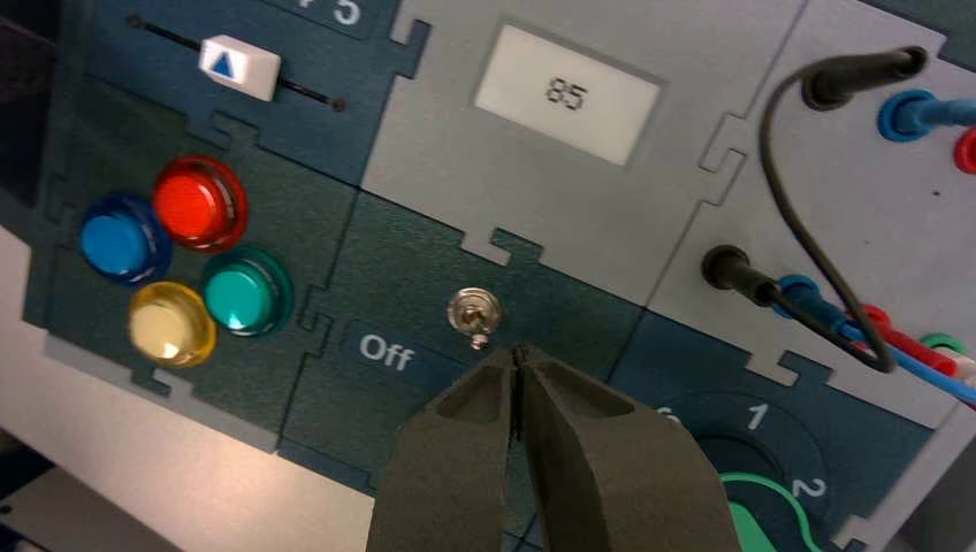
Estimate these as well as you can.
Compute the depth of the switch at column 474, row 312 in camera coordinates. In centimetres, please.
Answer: That's 16.1cm.
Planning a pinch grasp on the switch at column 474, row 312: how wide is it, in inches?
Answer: Close to 0.7in.
